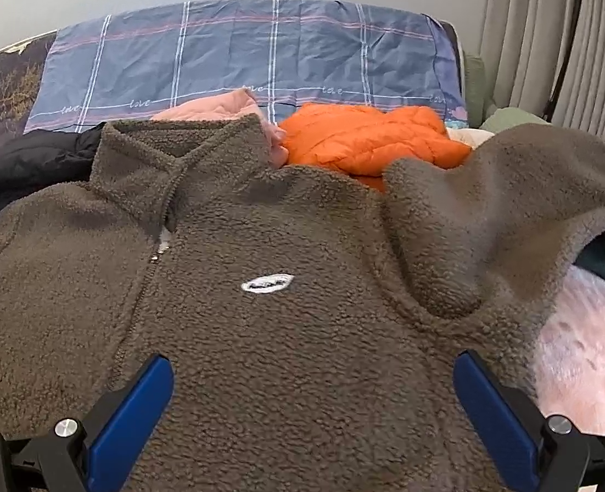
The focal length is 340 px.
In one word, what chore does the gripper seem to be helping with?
Laundry
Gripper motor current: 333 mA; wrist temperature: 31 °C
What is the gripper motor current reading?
The gripper motor current is 333 mA.
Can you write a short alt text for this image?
A gripper with blue pads reaches toward a brown fleece jacket, with other clothes piled behind it.
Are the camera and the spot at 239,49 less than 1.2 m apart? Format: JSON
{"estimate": true}
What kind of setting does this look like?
Indoors, with clothes piled up
